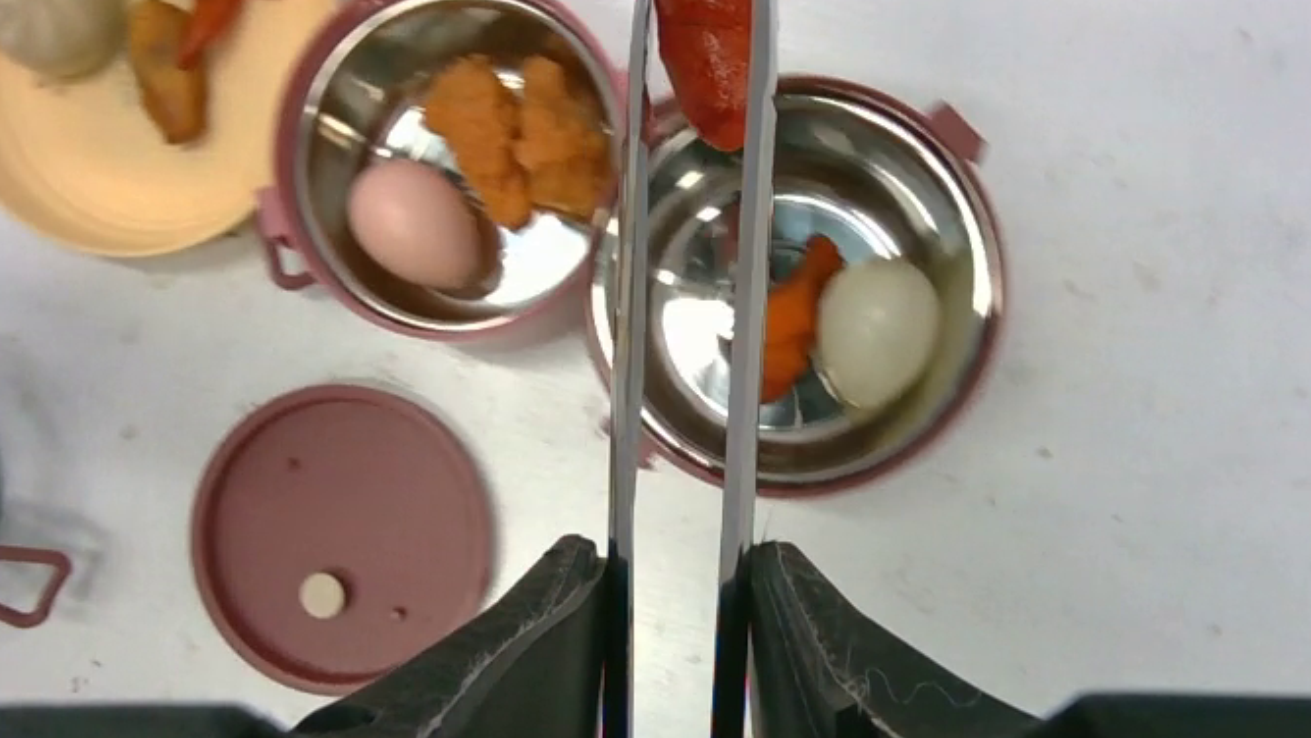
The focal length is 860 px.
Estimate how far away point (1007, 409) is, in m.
0.377
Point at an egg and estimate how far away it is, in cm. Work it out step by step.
Location: (411, 210)
Edge pixels: (362, 171), (473, 282)
Span in the image = √((473 - 362)² + (282 - 171)²) = 157 px
Actual span ≈ 6.4 cm
Depth = focal length · actual span / span in the image = 860 · 6.4 / 157 = 35.1 cm
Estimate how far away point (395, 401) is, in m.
0.395
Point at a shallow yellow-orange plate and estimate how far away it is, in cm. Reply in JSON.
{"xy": [63, 152], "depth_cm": 41.1}
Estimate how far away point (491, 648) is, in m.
0.091
